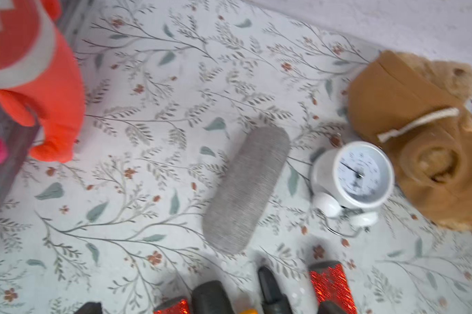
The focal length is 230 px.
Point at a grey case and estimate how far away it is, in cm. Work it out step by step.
Location: (235, 212)
Opposite edges: (216, 249), (277, 127)
Size in pixels = sqrt((277 - 216)^2 + (249 - 127)^2) = 136 px
True size ≈ 16.0 cm
Distance = focal length * true size / size in pixels = 230 * 16.0 / 136 = 27.1 cm
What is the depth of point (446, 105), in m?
0.241
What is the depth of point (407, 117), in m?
0.260
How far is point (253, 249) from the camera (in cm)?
29.4
